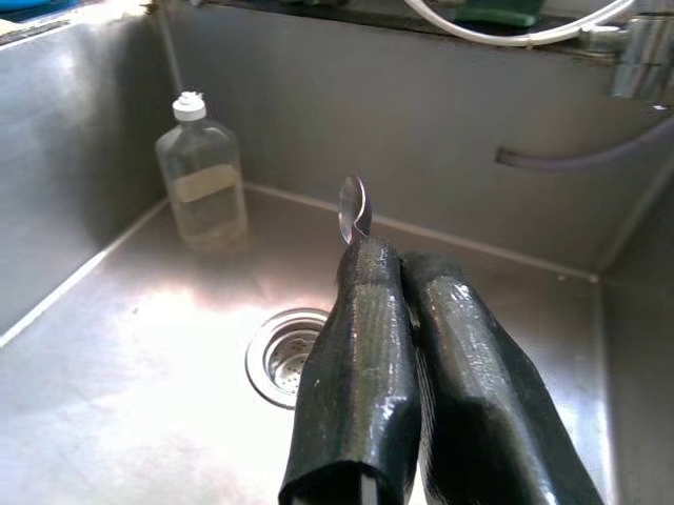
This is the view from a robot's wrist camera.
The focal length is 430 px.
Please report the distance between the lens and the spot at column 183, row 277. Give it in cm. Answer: about 45.9 centimetres
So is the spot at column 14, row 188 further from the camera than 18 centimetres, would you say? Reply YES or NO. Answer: YES
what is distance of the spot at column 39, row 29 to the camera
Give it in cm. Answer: about 34.5 centimetres
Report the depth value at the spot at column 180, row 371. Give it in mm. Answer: about 380 millimetres
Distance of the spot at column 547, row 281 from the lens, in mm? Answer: about 450 millimetres
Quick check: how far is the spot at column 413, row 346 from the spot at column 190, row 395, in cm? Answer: about 34.5 centimetres
